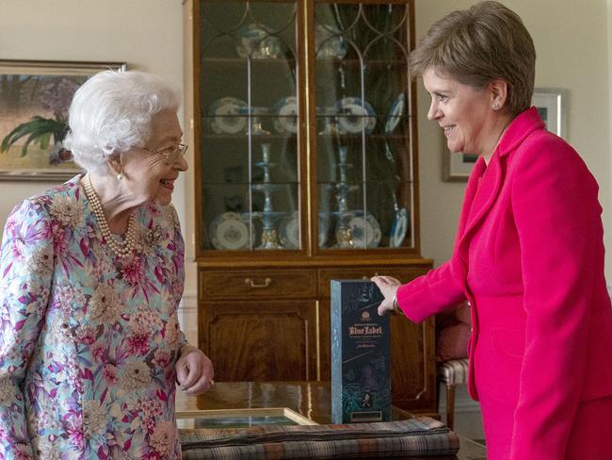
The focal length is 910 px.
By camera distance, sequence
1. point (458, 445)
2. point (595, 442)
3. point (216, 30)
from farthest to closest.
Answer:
point (216, 30) → point (458, 445) → point (595, 442)

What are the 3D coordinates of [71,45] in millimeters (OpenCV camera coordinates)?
(-1243, -974, 4836)

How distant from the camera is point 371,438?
197 centimetres

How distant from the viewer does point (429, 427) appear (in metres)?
2.03

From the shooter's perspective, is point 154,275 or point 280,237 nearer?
point 154,275

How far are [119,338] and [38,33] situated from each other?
11.7 ft

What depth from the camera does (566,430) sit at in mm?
1458

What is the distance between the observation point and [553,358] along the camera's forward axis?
4.75ft

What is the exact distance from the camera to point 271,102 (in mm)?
4738

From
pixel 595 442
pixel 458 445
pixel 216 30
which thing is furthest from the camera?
pixel 216 30

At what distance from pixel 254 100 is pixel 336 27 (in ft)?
1.89

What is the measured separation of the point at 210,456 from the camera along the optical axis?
6.09ft

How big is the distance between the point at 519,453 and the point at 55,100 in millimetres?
3829

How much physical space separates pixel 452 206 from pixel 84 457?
12.9 ft

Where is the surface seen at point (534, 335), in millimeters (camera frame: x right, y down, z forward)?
(366, 168, 1465)

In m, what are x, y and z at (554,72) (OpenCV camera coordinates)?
(1.47, -0.94, 5.43)

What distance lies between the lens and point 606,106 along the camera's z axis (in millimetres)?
5523

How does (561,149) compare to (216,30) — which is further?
(216,30)

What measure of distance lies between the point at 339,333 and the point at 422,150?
319 cm

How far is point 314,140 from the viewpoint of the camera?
4703 millimetres

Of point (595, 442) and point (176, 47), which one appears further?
point (176, 47)

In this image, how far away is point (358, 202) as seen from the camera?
191 inches

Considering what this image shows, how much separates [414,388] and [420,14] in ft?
6.91
